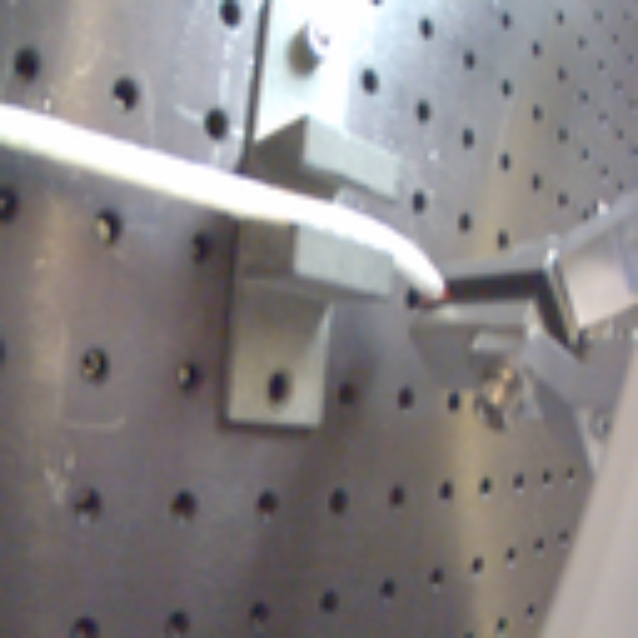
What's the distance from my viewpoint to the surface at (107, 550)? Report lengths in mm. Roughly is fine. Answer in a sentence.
The surface at (107, 550) has a depth from the camera of 113 mm.
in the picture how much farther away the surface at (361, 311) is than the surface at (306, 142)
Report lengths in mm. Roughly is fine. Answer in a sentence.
With the surface at (306, 142) set to zero depth, the surface at (361, 311) sits at 46 mm.
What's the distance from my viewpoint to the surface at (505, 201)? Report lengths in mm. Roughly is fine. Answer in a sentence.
The range from the camera to the surface at (505, 201) is 201 mm.
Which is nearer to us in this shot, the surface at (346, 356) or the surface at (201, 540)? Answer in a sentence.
Between the surface at (346, 356) and the surface at (201, 540), the one that comes first in depth is the surface at (201, 540).
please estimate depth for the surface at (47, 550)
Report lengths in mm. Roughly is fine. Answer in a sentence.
The camera is separated from the surface at (47, 550) by 104 mm.
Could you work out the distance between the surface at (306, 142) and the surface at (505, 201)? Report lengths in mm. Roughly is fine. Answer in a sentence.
The distance separating the surface at (306, 142) and the surface at (505, 201) is roughly 119 mm.
